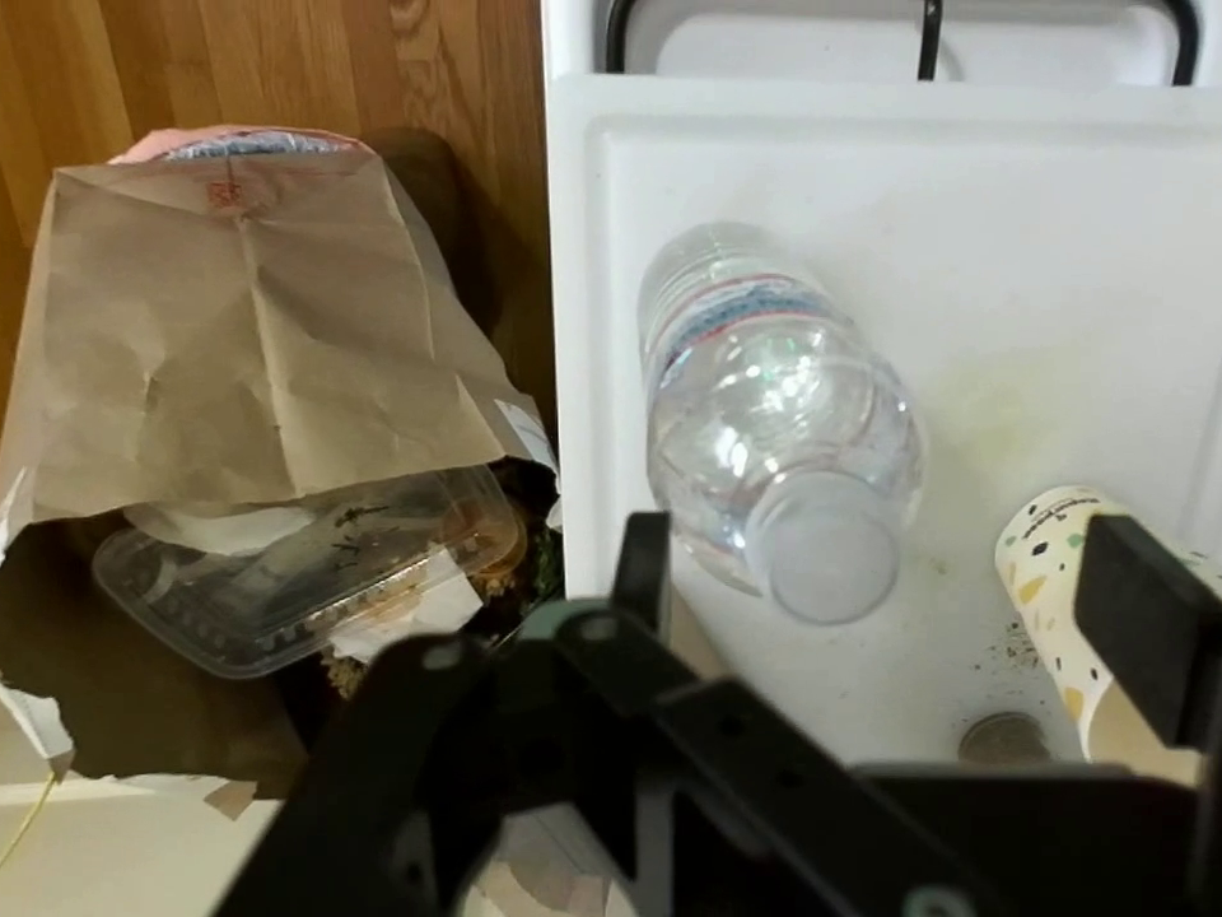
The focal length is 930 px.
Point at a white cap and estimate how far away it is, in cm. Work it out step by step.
Pixel: (821, 526)
Endpoints: (746, 548), (898, 548)
Apparent size = 898 - 746 = 152 px
True size ≈ 2.7 cm
Distance from the camera = focal length × true size / apparent size = 930 × 2.7 / 152 = 16.5 cm
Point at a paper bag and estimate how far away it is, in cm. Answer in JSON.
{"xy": [261, 364], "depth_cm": 51.6}
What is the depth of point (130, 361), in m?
0.49
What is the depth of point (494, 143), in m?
1.26
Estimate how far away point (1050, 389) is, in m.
0.38
